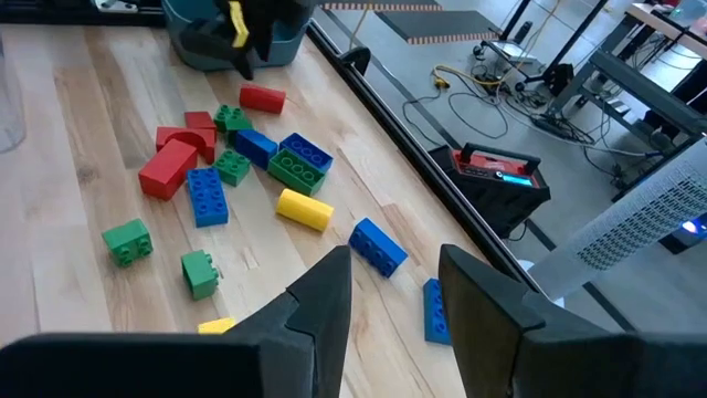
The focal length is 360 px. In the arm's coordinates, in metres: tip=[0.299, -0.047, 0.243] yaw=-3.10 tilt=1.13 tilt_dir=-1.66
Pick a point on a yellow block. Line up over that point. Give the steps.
Yellow block: at (303, 209)
Going straight down, the gripper lands: below the image
Gap right in the image: about -0.012 m
Gap up in the image: about 0.206 m
Image right, in the arm's axes = (cos(yaw), sin(yaw)) = (cos(-3.10), sin(-3.10)) = (-0.999, -0.042)
Image up, in the arm's axes = (-sin(yaw), cos(yaw)) = (0.042, -0.999)
Move = gap right * image right + gap up * image up = -0.012 * (-0.999, -0.042) + 0.206 * (0.042, -0.999) = (0.021, -0.205) m
Target = tip + move = (0.299, -0.047) + (0.021, -0.205) = (0.320, -0.252) m
Distance to move = sqrt(0.021^2 + (-0.205)^2) = 0.206 m
Already lined up (within 0.02 m)? 0.206 >= 0.02, so no
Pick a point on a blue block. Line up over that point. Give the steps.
Blue block: at (369, 241)
Going straight down, the gripper lands: below the image
Gap right in the image: about 0.063 m
Gap up in the image: about 0.178 m
Image right, in the arm's axes = (cos(yaw), sin(yaw)) = (cos(-3.10), sin(-3.10)) = (-0.999, -0.042)
Image up, in the arm's axes = (-sin(yaw), cos(yaw)) = (0.042, -0.999)
Move = gap right * image right + gap up * image up = 0.063 * (-0.999, -0.042) + 0.178 * (0.042, -0.999) = (-0.055, -0.180) m
Target = tip + move = (0.299, -0.047) + (-0.055, -0.180) = (0.244, -0.227) m
Distance to move = sqrt((-0.055)^2 + (-0.180)^2) = 0.188 m
Already lined up (within 0.02 m)? 0.188 >= 0.02, so no
